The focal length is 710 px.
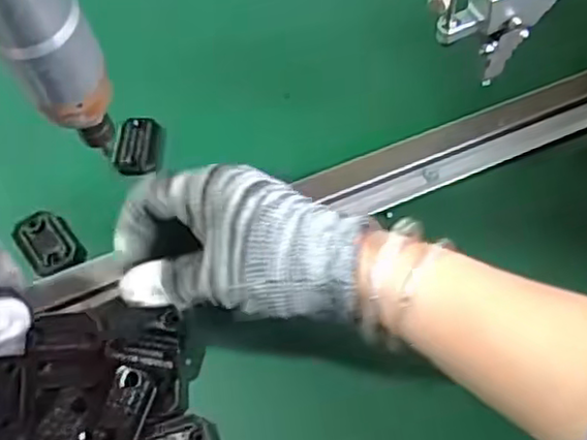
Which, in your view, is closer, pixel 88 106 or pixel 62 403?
pixel 88 106

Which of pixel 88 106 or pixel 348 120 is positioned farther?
pixel 348 120

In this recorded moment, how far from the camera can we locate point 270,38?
1.834 feet

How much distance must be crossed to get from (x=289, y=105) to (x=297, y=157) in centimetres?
4.1

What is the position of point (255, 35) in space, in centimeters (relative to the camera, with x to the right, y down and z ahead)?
(-2.9, -14.4, 55.9)

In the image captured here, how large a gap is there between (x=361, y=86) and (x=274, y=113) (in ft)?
0.234

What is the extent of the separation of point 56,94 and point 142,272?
9.4cm

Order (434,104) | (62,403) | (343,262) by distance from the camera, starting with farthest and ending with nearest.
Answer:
(434,104), (62,403), (343,262)

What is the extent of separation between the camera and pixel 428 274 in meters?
0.297

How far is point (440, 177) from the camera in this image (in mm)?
454

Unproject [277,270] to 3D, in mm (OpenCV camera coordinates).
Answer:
(-7, 22, 321)

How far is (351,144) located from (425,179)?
0.113 meters

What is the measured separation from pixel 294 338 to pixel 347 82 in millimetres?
226

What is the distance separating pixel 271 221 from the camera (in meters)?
0.329

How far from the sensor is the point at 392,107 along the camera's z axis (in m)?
0.543

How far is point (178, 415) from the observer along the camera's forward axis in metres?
0.383

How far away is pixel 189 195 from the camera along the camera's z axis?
13.53 inches

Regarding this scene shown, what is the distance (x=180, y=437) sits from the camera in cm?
37.9

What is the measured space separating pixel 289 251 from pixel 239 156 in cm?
25.7

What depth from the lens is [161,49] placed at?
56.3 centimetres

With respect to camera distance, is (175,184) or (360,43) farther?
(360,43)

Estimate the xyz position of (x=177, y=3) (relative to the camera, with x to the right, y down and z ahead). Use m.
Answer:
(-0.090, -0.168, 0.559)

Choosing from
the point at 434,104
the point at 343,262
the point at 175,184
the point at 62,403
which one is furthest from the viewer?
the point at 434,104
